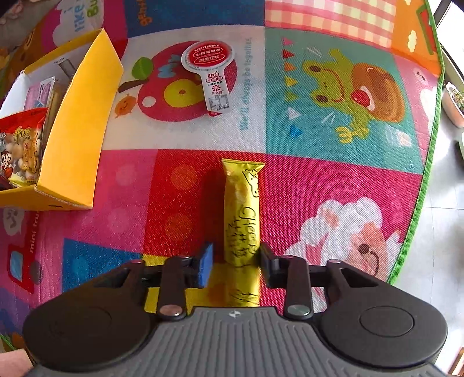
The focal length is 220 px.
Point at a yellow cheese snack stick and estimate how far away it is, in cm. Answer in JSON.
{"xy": [242, 215], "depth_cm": 13.4}
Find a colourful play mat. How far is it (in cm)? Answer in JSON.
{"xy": [333, 101], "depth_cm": 20.1}
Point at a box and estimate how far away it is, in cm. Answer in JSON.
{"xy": [78, 121], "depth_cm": 14.9}
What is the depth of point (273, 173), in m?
0.183
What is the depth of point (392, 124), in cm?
19.3
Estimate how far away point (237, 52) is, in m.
0.219
